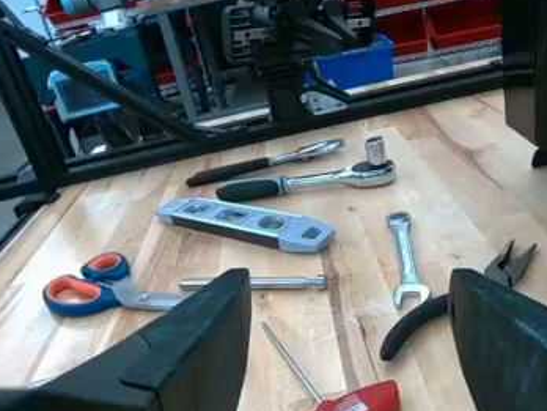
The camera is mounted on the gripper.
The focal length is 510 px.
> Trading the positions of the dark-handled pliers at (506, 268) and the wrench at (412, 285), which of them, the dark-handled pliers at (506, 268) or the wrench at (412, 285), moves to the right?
The wrench
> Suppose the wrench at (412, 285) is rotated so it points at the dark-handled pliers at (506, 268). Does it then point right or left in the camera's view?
Right
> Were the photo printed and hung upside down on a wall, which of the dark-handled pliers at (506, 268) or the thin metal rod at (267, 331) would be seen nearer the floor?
The dark-handled pliers
